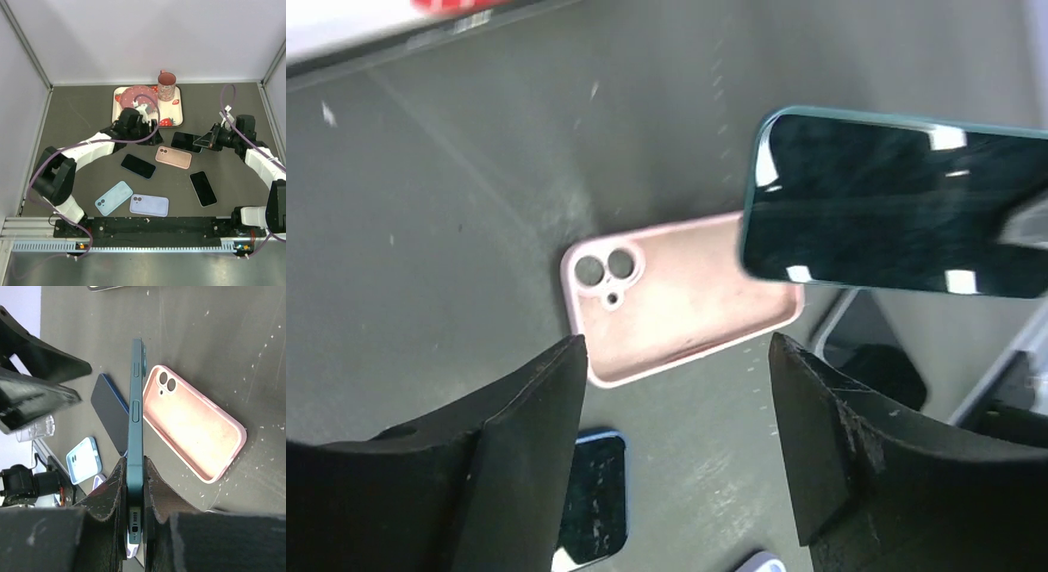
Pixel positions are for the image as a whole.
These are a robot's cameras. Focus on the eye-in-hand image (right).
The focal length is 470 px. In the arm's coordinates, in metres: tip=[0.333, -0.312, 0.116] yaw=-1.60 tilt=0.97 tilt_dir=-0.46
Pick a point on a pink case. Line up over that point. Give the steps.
Pink case: at (679, 298)
Where the gripper would land: (577, 321)
Gap right in the image ≈ 0.063 m
Gap up in the image ≈ 0.010 m
Image right, in the arm's axes = (cos(yaw), sin(yaw)) = (cos(-1.60), sin(-1.60)) = (-0.029, -1.000)
Image up, in the arm's axes = (-sin(yaw), cos(yaw)) = (1.000, -0.029)
Move = gap right × image right + gap up × image up = 0.063 × (-0.029, -1.000) + 0.010 × (1.000, -0.029) = (0.008, -0.063) m
New position = tip + move = (0.333, -0.312) + (0.008, -0.063) = (0.341, -0.375) m
Length of the move = √(0.008² + (-0.063)²) = 0.064 m
Lined up already (within 0.02 m)? 0.064 ≥ 0.02, so no
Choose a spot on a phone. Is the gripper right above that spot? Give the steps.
Phone: at (899, 203)
Where the gripper would land: (577, 321)
Gap right in the image ≈ 0.094 m
Gap up in the image ≈ 0.052 m
Image right, in the arm's axes = (cos(yaw), sin(yaw)) = (cos(-1.60), sin(-1.60)) = (-0.029, -1.000)
Image up, in the arm's axes = (-sin(yaw), cos(yaw)) = (1.000, -0.029)
Move = gap right × image right + gap up × image up = 0.094 × (-0.029, -1.000) + 0.052 × (1.000, -0.029) = (0.049, -0.096) m
New position = tip + move = (0.333, -0.312) + (0.049, -0.096) = (0.382, -0.408) m
Length of the move = √(0.049² + (-0.096)²) = 0.108 m
Lined up (within 0.02 m)? 0.108 ≥ 0.02, so no
